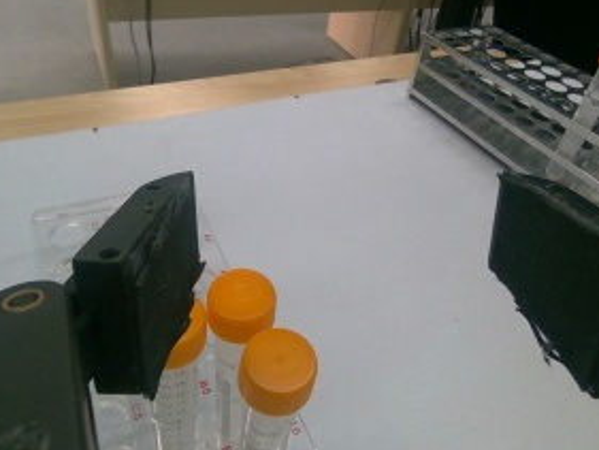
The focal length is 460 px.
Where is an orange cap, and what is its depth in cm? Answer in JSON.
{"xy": [278, 370], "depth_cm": 12.2}
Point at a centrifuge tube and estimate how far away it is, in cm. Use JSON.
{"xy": [239, 293], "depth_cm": 13.8}
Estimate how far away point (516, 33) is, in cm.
138.7
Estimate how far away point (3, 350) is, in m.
0.055
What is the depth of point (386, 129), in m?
0.456
